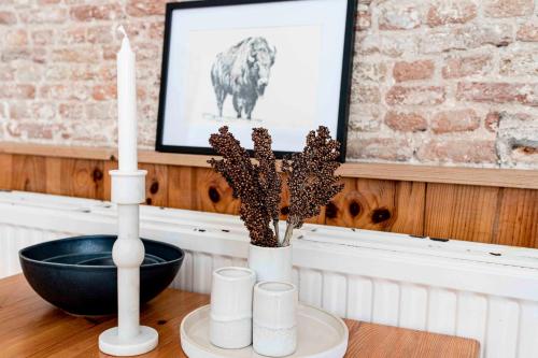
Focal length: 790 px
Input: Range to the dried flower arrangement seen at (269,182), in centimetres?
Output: 103.3 cm
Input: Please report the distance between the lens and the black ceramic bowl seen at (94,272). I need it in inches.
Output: 42.1 in
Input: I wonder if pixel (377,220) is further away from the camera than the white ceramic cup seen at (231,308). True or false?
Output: true
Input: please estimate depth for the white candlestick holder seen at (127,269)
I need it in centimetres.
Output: 103.5 cm
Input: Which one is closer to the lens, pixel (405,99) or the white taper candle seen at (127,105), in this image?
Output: the white taper candle seen at (127,105)
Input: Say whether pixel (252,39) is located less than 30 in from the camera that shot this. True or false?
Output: false
